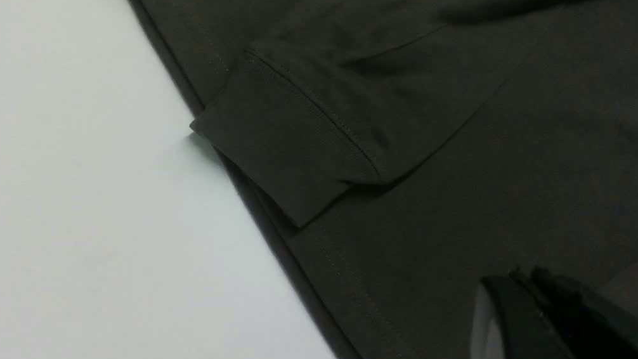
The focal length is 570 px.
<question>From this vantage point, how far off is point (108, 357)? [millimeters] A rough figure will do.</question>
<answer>265 mm</answer>
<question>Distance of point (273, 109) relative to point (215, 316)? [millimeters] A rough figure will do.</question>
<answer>113 mm</answer>
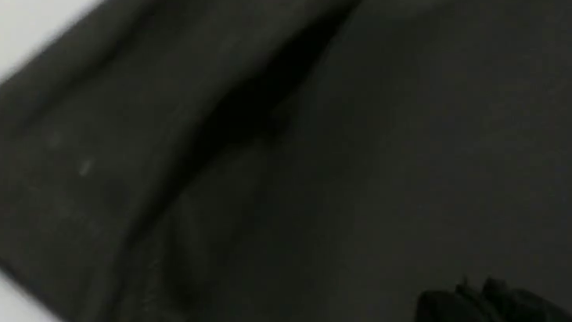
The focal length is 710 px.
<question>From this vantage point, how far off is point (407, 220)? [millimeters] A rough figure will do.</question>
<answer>209 mm</answer>
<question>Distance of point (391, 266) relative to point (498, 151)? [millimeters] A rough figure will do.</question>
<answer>50 mm</answer>
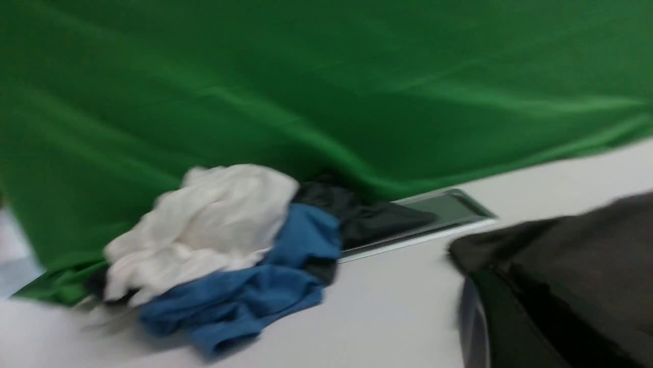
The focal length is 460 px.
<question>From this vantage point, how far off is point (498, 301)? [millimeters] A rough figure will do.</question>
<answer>99 mm</answer>
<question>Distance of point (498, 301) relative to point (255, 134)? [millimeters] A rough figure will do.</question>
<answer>558 mm</answer>
